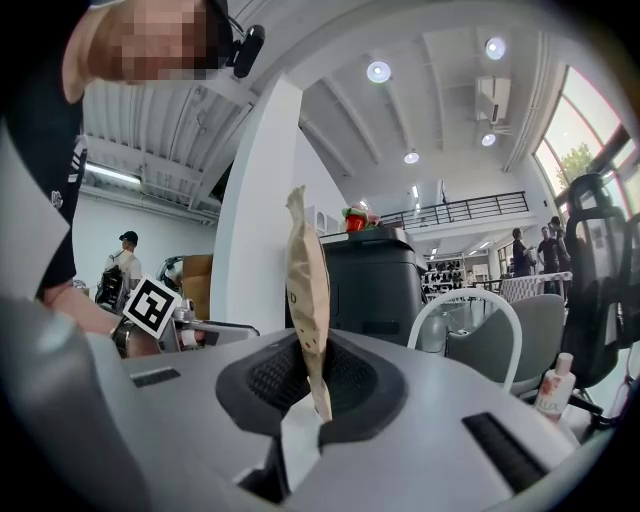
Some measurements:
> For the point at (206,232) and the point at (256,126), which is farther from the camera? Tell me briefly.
It's the point at (206,232).
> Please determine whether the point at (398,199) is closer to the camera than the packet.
no
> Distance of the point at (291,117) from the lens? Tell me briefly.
I'd say 0.76 m.
